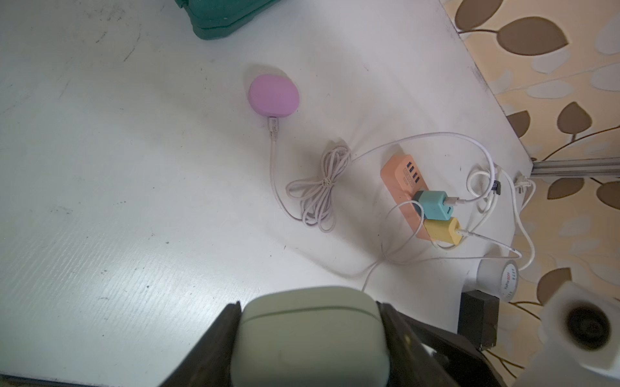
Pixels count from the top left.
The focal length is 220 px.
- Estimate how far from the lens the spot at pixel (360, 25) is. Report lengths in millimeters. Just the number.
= 334
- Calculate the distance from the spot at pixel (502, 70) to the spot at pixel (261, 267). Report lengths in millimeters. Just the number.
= 658
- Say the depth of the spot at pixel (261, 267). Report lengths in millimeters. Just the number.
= 274
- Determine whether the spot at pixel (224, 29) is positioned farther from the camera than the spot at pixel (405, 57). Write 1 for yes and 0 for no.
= 0
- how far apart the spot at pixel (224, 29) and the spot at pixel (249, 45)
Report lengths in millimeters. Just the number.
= 34
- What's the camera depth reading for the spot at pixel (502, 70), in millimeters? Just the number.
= 498
